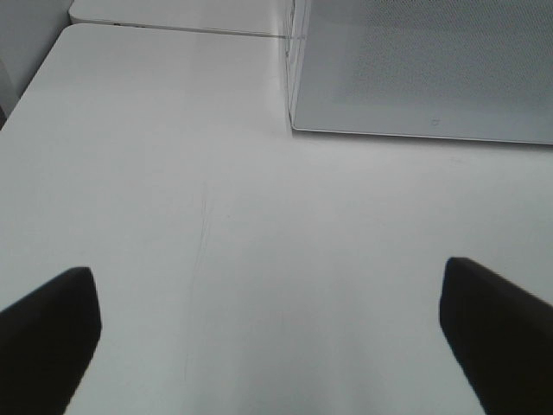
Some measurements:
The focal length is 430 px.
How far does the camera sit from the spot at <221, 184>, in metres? 0.47 metres
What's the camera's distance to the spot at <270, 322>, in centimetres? 36 centimetres
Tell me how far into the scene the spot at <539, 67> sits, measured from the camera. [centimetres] 45 centimetres
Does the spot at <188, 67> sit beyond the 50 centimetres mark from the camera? yes
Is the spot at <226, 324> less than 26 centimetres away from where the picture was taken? no
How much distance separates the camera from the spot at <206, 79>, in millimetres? 599 millimetres
